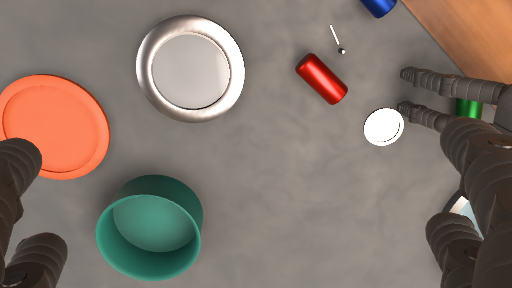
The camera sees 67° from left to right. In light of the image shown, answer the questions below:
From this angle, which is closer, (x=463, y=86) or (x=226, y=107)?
(x=463, y=86)

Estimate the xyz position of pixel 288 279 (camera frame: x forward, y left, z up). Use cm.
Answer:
(50.9, -4.3, -18.0)

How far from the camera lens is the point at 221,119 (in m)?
0.422

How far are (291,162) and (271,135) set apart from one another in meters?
0.041

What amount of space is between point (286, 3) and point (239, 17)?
0.048 metres

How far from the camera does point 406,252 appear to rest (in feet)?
1.635

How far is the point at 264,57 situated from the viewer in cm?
39.7

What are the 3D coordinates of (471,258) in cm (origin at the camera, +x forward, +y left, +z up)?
(11.6, -6.5, -3.5)

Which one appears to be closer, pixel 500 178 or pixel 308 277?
pixel 500 178

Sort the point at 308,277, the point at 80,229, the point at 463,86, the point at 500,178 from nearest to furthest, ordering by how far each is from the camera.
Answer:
the point at 500,178, the point at 463,86, the point at 80,229, the point at 308,277

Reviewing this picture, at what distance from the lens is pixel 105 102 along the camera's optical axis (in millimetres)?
410

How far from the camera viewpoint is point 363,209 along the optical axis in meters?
0.471

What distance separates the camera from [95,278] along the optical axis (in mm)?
499

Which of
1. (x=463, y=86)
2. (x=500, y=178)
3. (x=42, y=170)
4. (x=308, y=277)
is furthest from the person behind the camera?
(x=308, y=277)

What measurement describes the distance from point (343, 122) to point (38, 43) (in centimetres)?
32.8

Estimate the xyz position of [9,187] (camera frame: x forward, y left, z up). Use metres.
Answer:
(0.103, 0.066, -0.012)

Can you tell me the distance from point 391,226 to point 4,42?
480mm

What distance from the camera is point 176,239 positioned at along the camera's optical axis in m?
0.475

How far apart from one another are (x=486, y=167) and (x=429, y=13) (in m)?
0.360

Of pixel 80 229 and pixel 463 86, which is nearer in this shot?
pixel 463 86

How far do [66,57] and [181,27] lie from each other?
12.5 cm

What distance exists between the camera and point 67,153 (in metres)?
0.425

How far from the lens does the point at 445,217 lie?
13.7 cm
